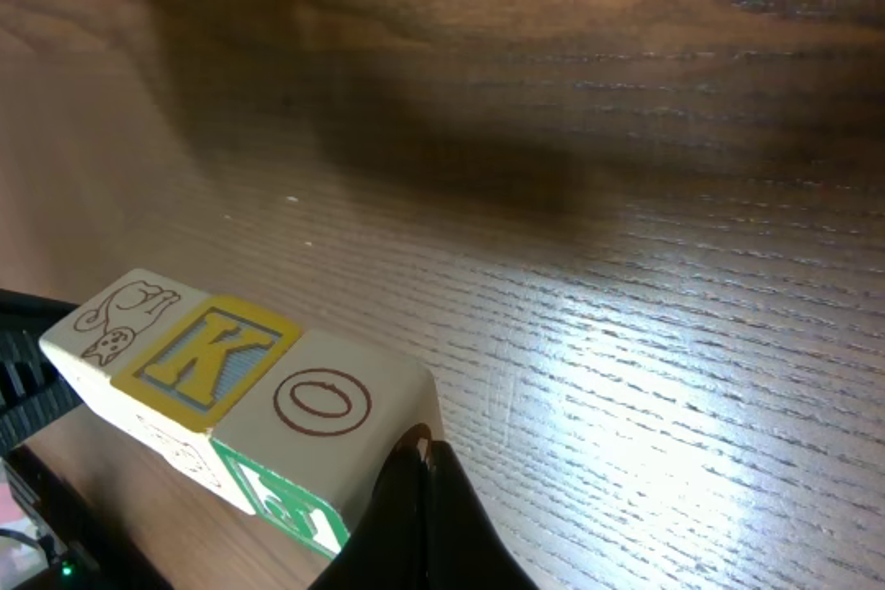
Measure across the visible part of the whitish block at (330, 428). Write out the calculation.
Physical span ≈ 4.0 cm
Opposite edges: (258, 510), (396, 354)
Span in pixels = √((396 − 258)² + (510 − 354)²) = 208 px
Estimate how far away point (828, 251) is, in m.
0.106
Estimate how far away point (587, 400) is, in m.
0.147
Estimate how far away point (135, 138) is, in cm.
25.4
